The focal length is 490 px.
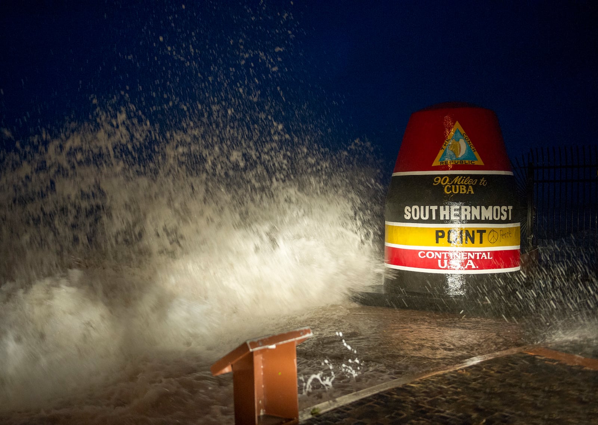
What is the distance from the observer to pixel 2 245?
7.98 meters

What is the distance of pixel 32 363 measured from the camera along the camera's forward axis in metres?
4.46

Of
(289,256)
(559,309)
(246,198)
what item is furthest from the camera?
(246,198)

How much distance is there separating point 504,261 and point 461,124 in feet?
6.26

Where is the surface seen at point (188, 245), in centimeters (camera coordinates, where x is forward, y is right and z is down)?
(842, -190, 56)

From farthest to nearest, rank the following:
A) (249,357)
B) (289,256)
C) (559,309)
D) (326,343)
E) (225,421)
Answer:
(289,256) > (559,309) > (326,343) > (225,421) > (249,357)

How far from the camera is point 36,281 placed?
19.6 feet

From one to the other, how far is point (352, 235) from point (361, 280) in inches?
71.1

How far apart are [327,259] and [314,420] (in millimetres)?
5694

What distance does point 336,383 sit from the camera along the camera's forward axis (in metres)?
3.85

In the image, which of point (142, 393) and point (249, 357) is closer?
point (249, 357)

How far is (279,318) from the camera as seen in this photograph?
6242 mm

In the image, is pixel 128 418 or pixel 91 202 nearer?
pixel 128 418

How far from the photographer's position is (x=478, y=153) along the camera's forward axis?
641 cm

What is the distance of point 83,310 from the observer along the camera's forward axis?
213 inches

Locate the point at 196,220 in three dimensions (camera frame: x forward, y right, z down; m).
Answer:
(8.94, -1.87, 0.14)

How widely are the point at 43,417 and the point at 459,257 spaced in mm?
5013

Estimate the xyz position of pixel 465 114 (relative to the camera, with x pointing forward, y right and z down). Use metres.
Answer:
(6.46, 2.21, -1.30)

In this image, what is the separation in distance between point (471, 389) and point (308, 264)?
502cm

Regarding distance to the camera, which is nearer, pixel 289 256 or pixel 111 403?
pixel 111 403

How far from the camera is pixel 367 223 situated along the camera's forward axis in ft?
59.5

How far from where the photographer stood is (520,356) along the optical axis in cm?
423

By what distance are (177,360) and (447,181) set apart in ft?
13.2
